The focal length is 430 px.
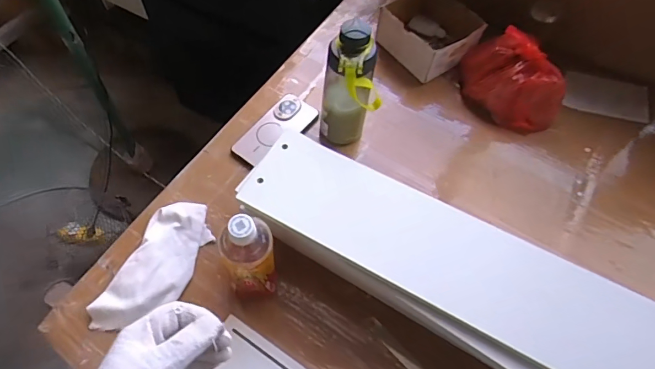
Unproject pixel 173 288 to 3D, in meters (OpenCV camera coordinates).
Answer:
(-0.226, 0.152, 0.601)

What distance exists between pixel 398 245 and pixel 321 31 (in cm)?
52.2

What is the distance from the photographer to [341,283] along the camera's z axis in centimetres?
64.7

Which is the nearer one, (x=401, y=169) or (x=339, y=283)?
(x=339, y=283)

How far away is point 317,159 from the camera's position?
0.598 metres

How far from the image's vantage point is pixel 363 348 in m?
0.598

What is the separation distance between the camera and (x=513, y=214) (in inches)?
29.67

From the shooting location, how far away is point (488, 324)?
0.621 meters

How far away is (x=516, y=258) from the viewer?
22.44 inches

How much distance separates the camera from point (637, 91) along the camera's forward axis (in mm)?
838

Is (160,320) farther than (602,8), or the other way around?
(602,8)

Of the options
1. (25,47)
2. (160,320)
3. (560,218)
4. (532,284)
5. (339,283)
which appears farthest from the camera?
(25,47)

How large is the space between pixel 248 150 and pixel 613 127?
2.159ft

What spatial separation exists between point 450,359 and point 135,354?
1.413 feet

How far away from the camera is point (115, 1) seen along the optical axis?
193.1 centimetres

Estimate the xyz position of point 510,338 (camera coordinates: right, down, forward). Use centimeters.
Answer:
(24.4, 20.9, 61.2)

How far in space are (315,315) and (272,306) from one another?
0.064m

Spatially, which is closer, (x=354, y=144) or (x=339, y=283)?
(x=339, y=283)

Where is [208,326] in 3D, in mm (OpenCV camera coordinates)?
(-99, 118, 344)

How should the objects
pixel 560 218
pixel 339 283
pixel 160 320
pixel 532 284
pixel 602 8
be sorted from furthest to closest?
pixel 602 8 > pixel 560 218 > pixel 339 283 > pixel 532 284 > pixel 160 320

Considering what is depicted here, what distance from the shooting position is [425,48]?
31.17 inches

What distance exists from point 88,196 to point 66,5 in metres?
1.025

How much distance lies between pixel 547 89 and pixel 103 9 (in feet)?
6.658
